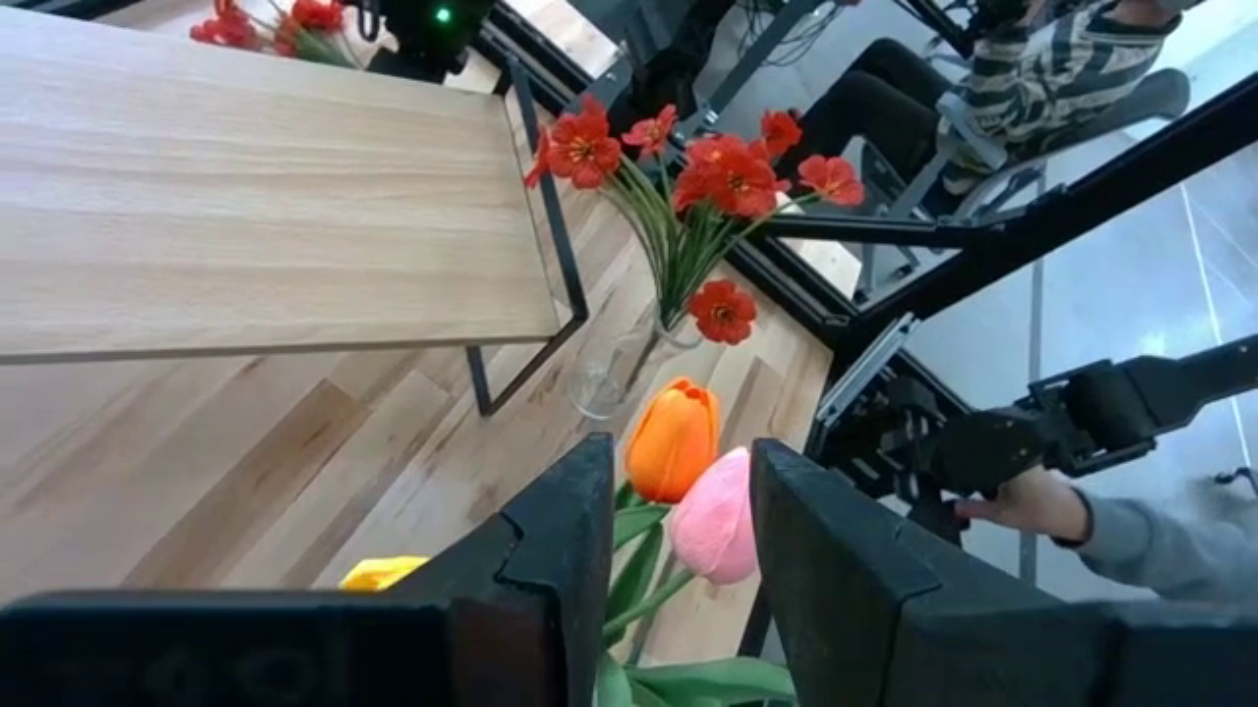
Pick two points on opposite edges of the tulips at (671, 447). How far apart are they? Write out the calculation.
Actual span ≈ 4.7 cm
Edge pixels: (641, 495), (708, 389)
Span in pixels = sqrt((708 - 641)^2 + (495 - 389)^2) = 125 px
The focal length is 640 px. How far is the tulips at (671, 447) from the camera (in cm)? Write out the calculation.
Distance from the camera = focal length * actual span / span in pixels = 640 * 4.7 / 125 = 24.1 cm
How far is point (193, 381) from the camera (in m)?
0.426
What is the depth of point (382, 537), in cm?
44.4
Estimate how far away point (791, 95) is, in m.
2.594
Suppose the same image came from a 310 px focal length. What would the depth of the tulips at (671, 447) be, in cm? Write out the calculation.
Distance from the camera = focal length * actual span / span in pixels = 310 * 4.7 / 125 = 11.7 cm
